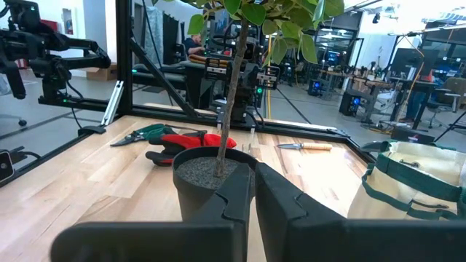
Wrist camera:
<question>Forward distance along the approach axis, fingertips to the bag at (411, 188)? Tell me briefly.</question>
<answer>121 mm in the pointing direction.</answer>
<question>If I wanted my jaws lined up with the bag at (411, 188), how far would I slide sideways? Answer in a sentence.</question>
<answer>It comes to 186 mm to the right.</answer>
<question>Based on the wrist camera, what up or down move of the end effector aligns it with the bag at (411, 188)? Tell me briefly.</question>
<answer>91 mm down in the wrist view.</answer>
